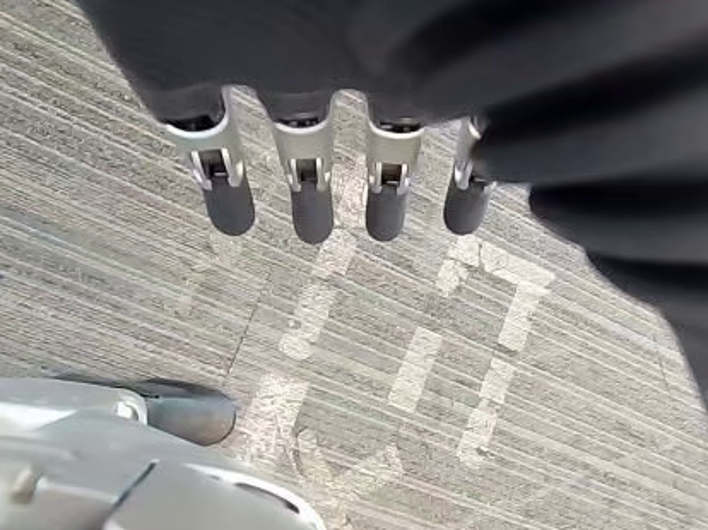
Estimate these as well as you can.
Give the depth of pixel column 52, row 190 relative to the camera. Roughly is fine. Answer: Approximately 64 centimeters
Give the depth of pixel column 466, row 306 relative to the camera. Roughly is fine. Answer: Approximately 71 centimeters
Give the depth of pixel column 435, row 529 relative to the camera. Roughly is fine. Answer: Approximately 68 centimeters
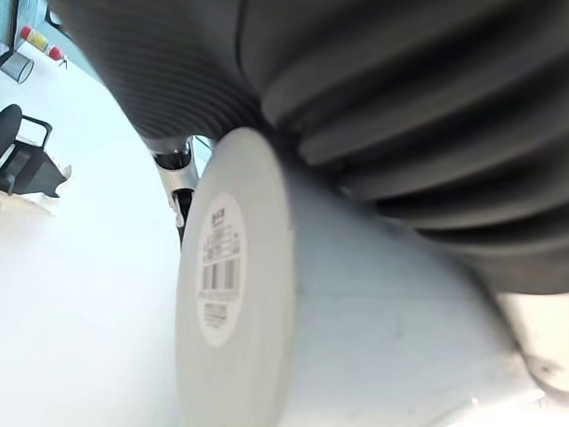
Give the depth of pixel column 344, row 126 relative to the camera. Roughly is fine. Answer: Approximately 6 centimeters
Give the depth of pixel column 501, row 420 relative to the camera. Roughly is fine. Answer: Approximately 8 centimeters
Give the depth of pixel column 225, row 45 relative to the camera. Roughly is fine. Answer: Approximately 7 centimeters
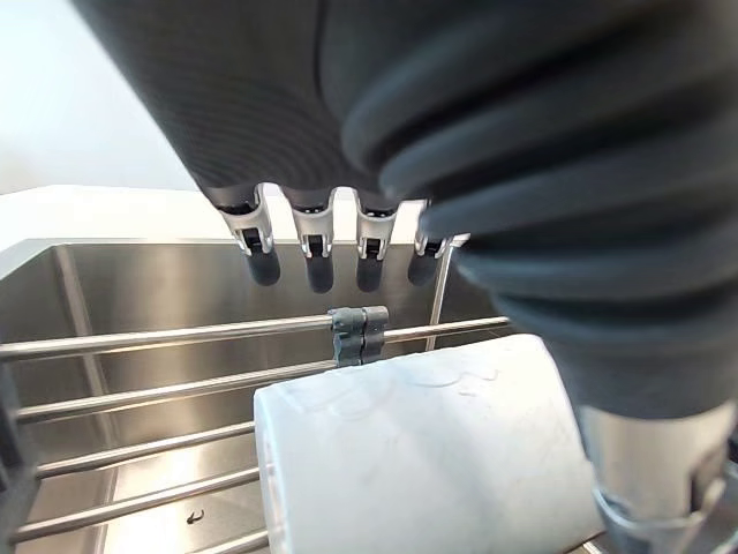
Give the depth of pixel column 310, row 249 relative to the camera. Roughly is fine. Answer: Approximately 16 centimeters
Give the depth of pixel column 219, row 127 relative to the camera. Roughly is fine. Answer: Approximately 7 centimeters
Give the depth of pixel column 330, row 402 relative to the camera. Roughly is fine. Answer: Approximately 10 centimeters
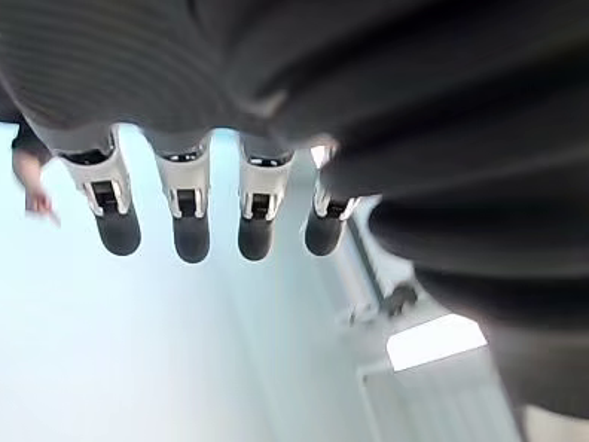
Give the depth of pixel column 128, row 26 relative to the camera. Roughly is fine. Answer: Approximately 7 centimeters
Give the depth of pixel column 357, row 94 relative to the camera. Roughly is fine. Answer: Approximately 6 centimeters
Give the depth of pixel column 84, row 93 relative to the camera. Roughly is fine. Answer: Approximately 9 centimeters
